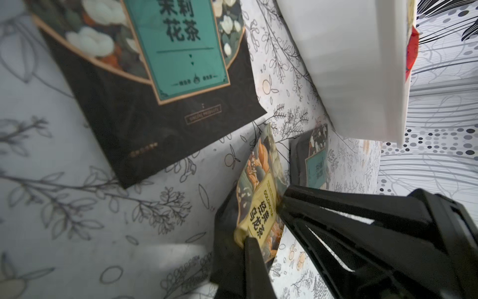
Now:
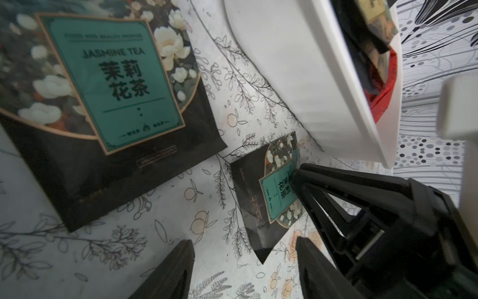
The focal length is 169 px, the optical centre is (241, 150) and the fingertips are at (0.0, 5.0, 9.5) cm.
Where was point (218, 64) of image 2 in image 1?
[257, 22]
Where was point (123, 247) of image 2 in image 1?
[171, 210]
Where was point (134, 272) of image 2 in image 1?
[180, 238]
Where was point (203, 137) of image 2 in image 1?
[245, 100]
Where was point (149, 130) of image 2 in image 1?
[198, 83]
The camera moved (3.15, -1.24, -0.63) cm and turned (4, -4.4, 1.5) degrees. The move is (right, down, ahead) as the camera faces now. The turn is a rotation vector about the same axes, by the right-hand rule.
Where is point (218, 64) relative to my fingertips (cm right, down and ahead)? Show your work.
Same point in image 1: (257, 22)
Lens distortion: small
Without the rotation = (257, 22) rotated by (-4, 4.4, -1.5) degrees = (266, 38)
Shift in x = 266 − 218 = 48 px
Pixels from centre = 266 − 241 = 25 px
Depth = (focal length × move right − pixels from centre × move ahead) ÷ shift = (169 × 3.15 − 25 × (-0.63)) ÷ 48 = (532.35 − (-15.75)) ÷ 48 = 548.1 ÷ 48 = 11.4 cm
Right of the camera ≈ -1.6 cm
Down from the camera ≈ -5.4 cm
From the fingertips = (right, down, depth) − fingertips = (-1.6, -5.4, 11.4) − (0.0, 5.0, 9.5) = (-1.6, -10.4, 1.9) cm
Between the fingers? no
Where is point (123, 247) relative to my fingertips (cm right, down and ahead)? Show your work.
Same point in image 1: (171, 210)
Lens distortion: small
Without the rotation = (171, 210) rotated by (-4, 4.4, -1.5) degrees = (186, 223)
Shift in x = 186 − 123 = 63 px
Pixels from centre = 186 − 241 = -55 px
Depth = (focal length × move right − pixels from centre × move ahead) ÷ shift = (169 × 3.15 − (-55) × (-0.63)) ÷ 63 = (532.35 − 34.65) ÷ 63 = 497.7 ÷ 63 = 7.9 cm
Right of the camera ≈ -5.5 cm
Down from the camera ≈ 4.2 cm
From the fingertips = (right, down, depth) − fingertips = (-5.5, 4.2, 7.9) − (0.0, 5.0, 9.5) = (-5.5, -0.8, -1.6) cm
Between the fingers? no
